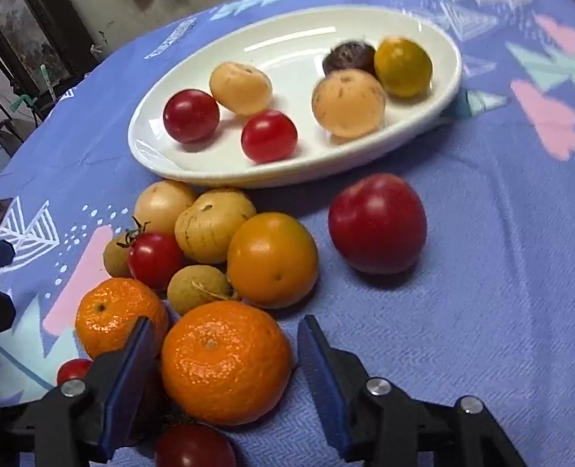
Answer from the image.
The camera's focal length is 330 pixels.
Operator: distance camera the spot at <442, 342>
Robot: about 11.4 centimetres
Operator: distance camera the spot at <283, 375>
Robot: about 10.4 centimetres
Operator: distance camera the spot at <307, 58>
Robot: about 27.6 centimetres
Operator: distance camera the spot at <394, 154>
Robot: about 17.8 centimetres
